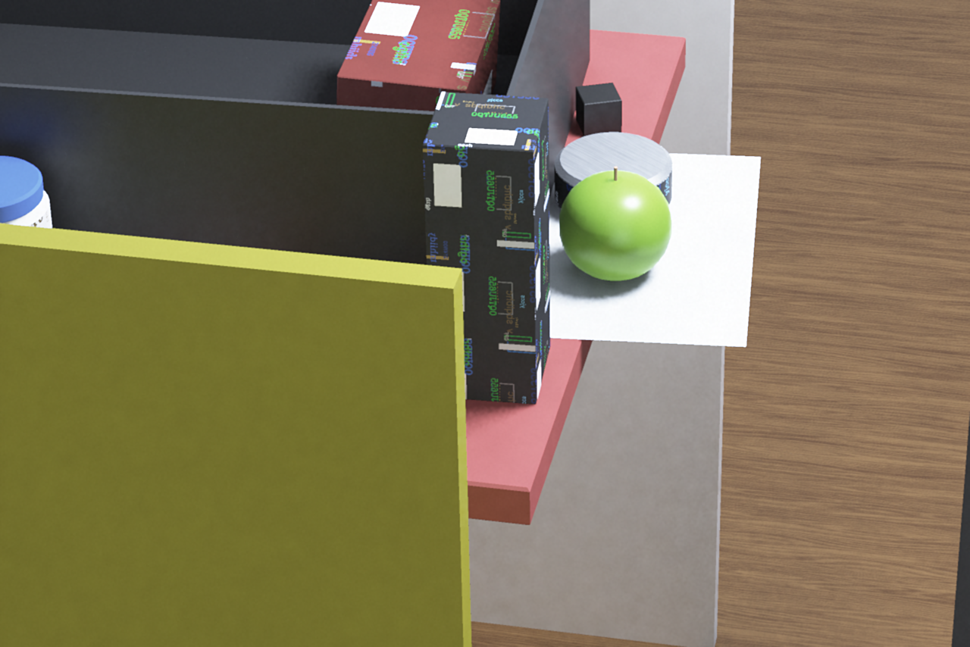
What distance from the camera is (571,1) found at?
235.4 cm

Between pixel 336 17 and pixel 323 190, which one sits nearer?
pixel 323 190

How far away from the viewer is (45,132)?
2.130 meters

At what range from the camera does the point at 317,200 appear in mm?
2124

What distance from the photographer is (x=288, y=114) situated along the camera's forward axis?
6.861 ft

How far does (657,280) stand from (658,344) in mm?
694

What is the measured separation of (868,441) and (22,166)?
1.464m

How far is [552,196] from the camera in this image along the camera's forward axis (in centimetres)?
231.5

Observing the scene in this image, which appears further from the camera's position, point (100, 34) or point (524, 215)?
point (100, 34)

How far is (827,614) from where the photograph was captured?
312.8 centimetres

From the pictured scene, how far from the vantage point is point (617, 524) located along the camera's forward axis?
3028mm

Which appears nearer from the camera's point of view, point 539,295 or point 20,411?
point 20,411

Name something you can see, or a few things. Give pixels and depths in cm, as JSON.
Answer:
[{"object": "cube", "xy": [599, 109], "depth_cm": 237.6}]

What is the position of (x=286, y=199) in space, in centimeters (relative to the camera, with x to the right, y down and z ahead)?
(-13.3, -8.3, 212.7)

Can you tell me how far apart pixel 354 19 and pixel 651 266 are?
0.420 metres

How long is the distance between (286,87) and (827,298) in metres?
1.286

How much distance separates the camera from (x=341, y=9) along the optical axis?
2496mm

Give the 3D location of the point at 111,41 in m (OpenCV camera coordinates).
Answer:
(-0.296, -0.224, 2.525)
